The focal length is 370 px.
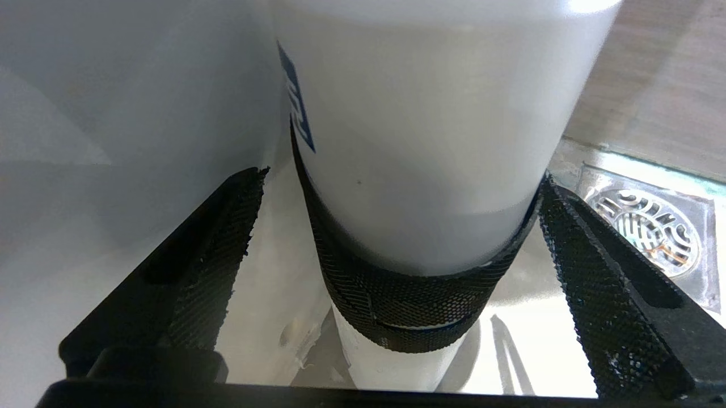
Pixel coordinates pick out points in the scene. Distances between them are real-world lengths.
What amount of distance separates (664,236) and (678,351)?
0.828 feet

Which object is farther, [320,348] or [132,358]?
[320,348]

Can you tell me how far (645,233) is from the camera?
0.860 feet

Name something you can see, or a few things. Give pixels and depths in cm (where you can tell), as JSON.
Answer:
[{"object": "drain grate", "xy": [646, 226], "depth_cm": 26.5}, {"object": "white bottle", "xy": [431, 131]}]

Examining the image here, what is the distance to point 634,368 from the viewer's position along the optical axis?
0.238ft

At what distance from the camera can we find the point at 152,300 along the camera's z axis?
0.072m

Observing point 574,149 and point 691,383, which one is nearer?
point 691,383

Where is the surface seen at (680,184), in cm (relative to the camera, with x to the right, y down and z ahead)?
(25.2, -1.7, 28.5)

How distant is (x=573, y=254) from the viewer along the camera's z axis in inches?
3.84

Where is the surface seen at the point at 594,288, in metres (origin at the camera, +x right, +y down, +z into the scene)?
(0.056, 0.020, 0.087)

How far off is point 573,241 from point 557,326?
0.159 metres

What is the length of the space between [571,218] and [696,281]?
0.221 meters

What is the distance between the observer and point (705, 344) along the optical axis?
6.7 cm

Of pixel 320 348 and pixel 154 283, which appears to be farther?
pixel 320 348

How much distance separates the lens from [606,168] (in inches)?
11.70

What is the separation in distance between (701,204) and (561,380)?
18.8 centimetres

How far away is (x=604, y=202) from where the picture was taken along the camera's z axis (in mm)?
278

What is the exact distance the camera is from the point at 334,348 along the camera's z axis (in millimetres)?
235
